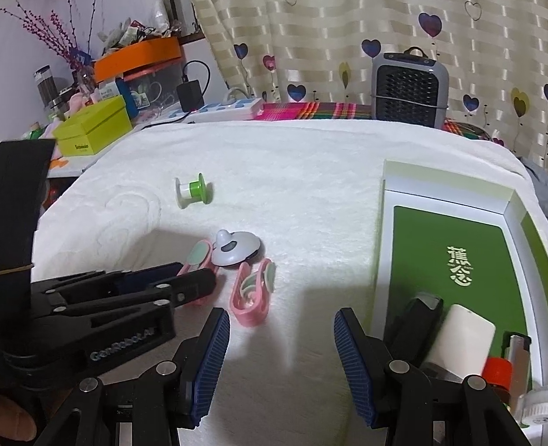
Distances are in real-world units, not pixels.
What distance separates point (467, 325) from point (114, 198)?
401 millimetres

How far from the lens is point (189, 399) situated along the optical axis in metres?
0.063

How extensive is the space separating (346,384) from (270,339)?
0.183 ft

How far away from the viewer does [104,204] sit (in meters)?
0.324

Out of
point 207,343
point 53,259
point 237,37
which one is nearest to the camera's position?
point 207,343

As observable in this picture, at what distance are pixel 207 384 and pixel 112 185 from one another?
1.251ft

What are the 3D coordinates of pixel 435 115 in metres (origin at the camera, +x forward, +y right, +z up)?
(0.316, 0.227, 0.158)

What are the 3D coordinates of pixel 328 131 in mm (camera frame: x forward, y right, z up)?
(369, 77, 132)

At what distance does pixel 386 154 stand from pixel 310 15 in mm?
476

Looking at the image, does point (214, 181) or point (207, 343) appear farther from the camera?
point (214, 181)

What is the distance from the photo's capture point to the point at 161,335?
106 millimetres

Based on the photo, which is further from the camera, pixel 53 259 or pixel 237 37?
pixel 237 37

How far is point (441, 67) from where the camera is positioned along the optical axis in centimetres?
28.0

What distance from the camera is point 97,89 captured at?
744mm

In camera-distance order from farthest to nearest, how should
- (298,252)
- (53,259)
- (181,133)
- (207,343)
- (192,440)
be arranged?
(181,133) > (53,259) > (298,252) > (192,440) > (207,343)

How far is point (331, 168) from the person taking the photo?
0.298 m

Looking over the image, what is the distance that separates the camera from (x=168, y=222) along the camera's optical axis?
0.269 metres

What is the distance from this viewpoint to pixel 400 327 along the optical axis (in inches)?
5.01

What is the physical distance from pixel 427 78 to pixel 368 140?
13.1cm

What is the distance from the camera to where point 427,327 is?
0.395ft

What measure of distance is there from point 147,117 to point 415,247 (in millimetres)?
776

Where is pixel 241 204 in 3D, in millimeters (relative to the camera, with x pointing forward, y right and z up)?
(273, -32, 19)

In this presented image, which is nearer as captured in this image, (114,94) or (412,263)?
(412,263)
